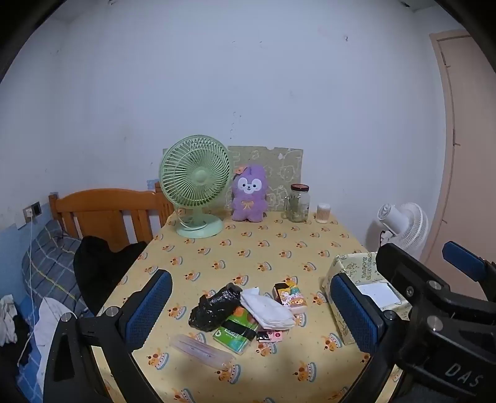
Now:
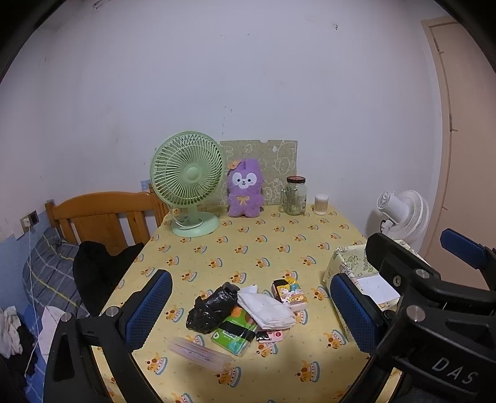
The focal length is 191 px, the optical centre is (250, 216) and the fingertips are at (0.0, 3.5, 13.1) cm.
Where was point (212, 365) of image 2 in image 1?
[213, 362]
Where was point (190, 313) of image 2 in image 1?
[193, 311]
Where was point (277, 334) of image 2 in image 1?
[277, 334]
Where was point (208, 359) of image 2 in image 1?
[209, 356]
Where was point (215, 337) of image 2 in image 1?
[217, 335]
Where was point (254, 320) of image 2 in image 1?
[255, 320]
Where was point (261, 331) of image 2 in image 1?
[261, 331]
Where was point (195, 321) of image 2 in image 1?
[198, 319]
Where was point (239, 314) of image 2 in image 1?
[241, 313]
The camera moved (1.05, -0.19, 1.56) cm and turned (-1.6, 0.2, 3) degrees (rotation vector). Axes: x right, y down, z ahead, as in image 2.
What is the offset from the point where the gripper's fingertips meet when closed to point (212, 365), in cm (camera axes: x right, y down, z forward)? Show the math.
Match in image 1: (213, 362)
Lens distortion: too large to triangulate
Depth ≈ 20.4 cm
Right of the camera ≈ -5.2 cm
Down from the camera ≈ 20.9 cm
From the fingertips = (right, down, depth) − fingertips = (-5.2, 20.9, 20.4) − (0.0, 3.5, 13.1) = (-5.2, 17.4, 7.3) cm
If I closed now, would that point be between the fingertips? no
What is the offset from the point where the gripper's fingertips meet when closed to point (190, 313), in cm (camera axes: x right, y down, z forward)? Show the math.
Match in image 1: (193, 311)
Lens distortion: too large to triangulate
Depth ≈ 29.0 cm
Right of the camera ≈ -10.3 cm
Down from the camera ≈ 16.8 cm
From the fingertips = (right, down, depth) − fingertips = (-10.3, 16.8, 29.0) − (0.0, 3.5, 13.1) = (-10.3, 13.3, 15.9) cm
If I closed now, would that point be between the fingertips? no
